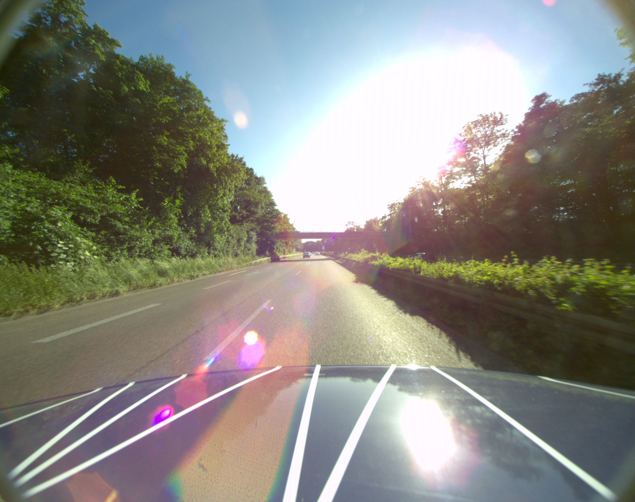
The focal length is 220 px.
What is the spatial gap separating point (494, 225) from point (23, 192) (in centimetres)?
3854

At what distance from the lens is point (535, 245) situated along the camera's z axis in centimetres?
2337

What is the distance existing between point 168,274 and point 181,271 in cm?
129

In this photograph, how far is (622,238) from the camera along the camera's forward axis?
17.0 meters

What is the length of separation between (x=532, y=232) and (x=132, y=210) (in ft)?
110

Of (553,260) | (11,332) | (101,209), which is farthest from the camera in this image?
(553,260)

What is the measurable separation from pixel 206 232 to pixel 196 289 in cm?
1258

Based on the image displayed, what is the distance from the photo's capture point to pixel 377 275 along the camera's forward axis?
38.4ft

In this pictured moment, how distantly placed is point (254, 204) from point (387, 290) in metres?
38.4

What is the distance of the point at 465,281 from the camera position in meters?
4.87

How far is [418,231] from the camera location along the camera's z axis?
4254 centimetres

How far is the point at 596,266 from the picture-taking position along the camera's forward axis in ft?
44.6

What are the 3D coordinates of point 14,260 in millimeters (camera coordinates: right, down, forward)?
(-10852, 262, 7958)

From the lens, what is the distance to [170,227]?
16.9 metres

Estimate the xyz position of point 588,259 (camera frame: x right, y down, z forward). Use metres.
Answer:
(19.77, 0.48, 16.33)

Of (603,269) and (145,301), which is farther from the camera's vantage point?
(603,269)

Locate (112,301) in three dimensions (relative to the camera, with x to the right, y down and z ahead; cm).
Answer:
(-815, 189, 881)

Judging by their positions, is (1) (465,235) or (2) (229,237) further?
(1) (465,235)

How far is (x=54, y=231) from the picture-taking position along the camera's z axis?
937 centimetres

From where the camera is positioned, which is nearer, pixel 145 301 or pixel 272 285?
pixel 145 301

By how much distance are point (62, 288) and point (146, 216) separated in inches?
351

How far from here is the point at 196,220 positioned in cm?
2029

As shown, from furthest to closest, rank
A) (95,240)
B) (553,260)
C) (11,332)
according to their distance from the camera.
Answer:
(553,260), (95,240), (11,332)
